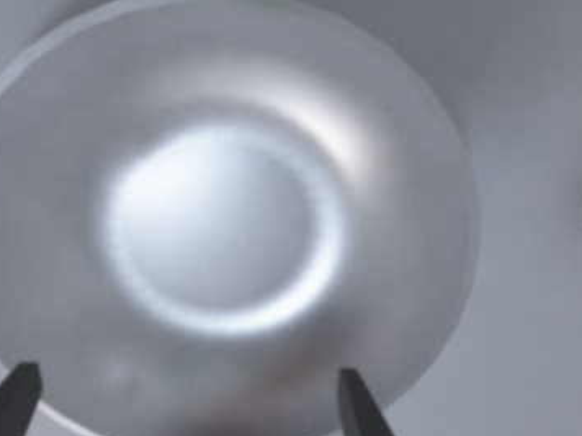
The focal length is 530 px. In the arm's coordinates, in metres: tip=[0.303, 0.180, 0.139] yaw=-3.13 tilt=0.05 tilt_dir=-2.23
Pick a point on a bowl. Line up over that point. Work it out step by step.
Bowl: at (210, 222)
Where the gripper would land: (203, 220)
Offset right in the picture ≈ 0.002 m
Offset up in the picture ≈ -0.001 m
Picture right, in the arm's axes = (cos(yaw), sin(yaw)) = (cos(-3.13), sin(-3.13)) = (-1.000, -0.012)
Picture up, in the arm's axes = (-sin(yaw), cos(yaw)) = (0.012, -1.000)
Move = offset right × picture right + offset up × picture up = 0.002 × (-1.000, -0.012) + (-0.001) × (0.012, -1.000) = (-0.002, 0.001) m
New position = tip + move = (0.303, 0.180) + (-0.002, 0.001) = (0.301, 0.181) m
Length of the move = √((-0.002)² + 0.001²) = 0.002 m
Lined up already (within 0.02 m)? 0.002 < 0.02, so yes
